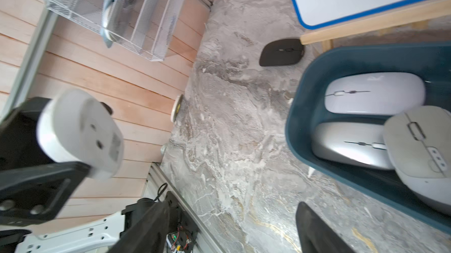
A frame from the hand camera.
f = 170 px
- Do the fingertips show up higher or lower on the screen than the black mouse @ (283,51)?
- lower
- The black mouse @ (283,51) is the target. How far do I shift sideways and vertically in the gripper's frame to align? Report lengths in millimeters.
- right: 110 mm, then up: 34 mm
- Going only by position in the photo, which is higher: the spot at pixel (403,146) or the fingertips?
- the spot at pixel (403,146)
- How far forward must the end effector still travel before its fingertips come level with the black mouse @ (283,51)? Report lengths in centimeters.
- 33.2 cm
